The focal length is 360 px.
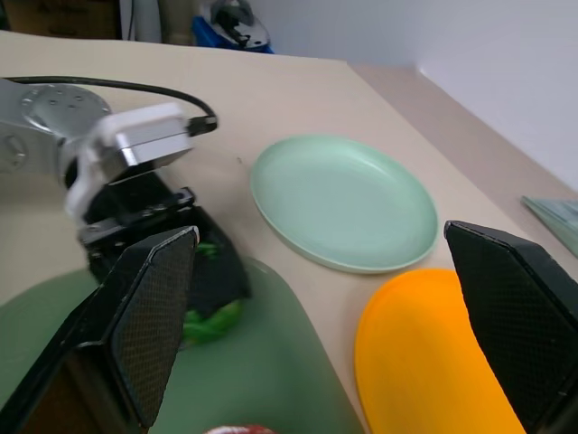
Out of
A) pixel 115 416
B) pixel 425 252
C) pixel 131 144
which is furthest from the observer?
pixel 425 252

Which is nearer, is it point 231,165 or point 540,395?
point 540,395

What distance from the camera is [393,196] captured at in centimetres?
39.9

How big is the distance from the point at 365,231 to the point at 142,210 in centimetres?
21.4

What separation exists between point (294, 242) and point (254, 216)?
5.1 cm

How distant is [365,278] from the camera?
0.312 meters

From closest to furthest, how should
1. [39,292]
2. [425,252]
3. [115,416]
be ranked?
[115,416] < [39,292] < [425,252]

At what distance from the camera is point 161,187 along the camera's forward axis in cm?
23.1

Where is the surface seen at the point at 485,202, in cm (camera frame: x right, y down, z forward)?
(25.2, -1.8, 44.5)

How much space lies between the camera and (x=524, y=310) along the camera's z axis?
0.068m

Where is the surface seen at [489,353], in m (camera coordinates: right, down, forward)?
(0.046, 0.031, 0.080)

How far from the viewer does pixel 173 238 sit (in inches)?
3.37

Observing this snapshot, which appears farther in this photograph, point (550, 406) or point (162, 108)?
point (162, 108)

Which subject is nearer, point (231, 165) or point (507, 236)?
point (507, 236)

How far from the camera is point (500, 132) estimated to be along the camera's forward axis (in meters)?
0.607

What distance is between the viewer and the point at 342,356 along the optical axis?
256 mm

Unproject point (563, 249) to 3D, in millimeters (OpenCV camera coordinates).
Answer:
(323, 38, 410)

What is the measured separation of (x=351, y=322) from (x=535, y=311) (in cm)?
22.2

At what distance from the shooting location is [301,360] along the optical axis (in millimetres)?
246

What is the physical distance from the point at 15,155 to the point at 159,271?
220 mm

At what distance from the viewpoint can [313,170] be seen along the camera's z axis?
1.325 ft

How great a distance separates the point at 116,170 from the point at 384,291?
0.723ft

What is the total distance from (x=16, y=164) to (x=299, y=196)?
0.234m
